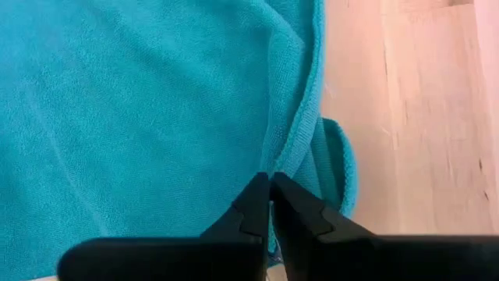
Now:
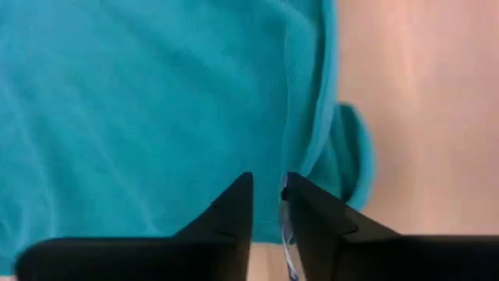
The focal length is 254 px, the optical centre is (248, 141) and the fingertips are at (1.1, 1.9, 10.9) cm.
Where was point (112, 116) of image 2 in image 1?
[73, 118]
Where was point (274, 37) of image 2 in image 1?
[258, 43]
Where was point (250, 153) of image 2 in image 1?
[225, 159]
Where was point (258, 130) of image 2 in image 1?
[235, 136]
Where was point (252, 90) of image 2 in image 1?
[231, 96]
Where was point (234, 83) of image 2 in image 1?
[211, 86]
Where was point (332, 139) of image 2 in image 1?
[313, 150]
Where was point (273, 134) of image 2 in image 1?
[250, 143]
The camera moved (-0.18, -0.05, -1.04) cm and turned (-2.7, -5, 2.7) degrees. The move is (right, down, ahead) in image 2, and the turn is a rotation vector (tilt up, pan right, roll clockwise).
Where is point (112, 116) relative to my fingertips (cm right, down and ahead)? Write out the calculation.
Same point in image 1: (73, 118)
Lens distortion: small
Without the rotation = (73, 118) rotated by (2.7, 5, -2.7) degrees = (102, 115)
Shift in x = 102 - 112 = -10 px
Pixels from centre = 102 - 248 = -146 px
Depth = (focal length * move right - pixels from centre * move ahead) / shift = (254 * (-0.18) - (-146) * (-1.04)) / (-10) = (-45.72 - 151.84) / (-10) = -197.56 / (-10) = 19.8 cm
Right of the camera = (x - centre x) * depth / focal length = (112 - 248) * 19.8 / 254 = -10.6 cm
Down from the camera = (y - centre y) * depth / focal length = (116 - 141) * 19.8 / 254 = -1.9 cm
Offset = (right, down, depth) - fingertips = (-10.6, -1.9, 19.8) - (1.1, 1.9, 10.9) = (-11.7, -3.8, 8.9) cm
Between the fingers? no
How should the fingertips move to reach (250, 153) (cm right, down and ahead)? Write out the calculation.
Same point in image 1: (225, 159)
Lens distortion: small
Without the rotation = (225, 159) rotated by (2.7, 5, -2.7) degrees = (248, 147)
Shift in y = 147 - 153 = -6 px, too small to triangulate
Depth by eye ~ 15.5 cm
Right of the camera = (x - centre x) * depth / focal length = (250 - 248) * 15.5 / 254 = 0.1 cm
Down from the camera = (y - centre y) * depth / focal length = (153 - 141) * 15.5 / 254 = 0.7 cm
Offset = (right, down, depth) - fingertips = (0.1, 0.7, 15.5) - (1.1, 1.9, 10.9) = (-1.0, -1.2, 4.6) cm
Between the fingers? no
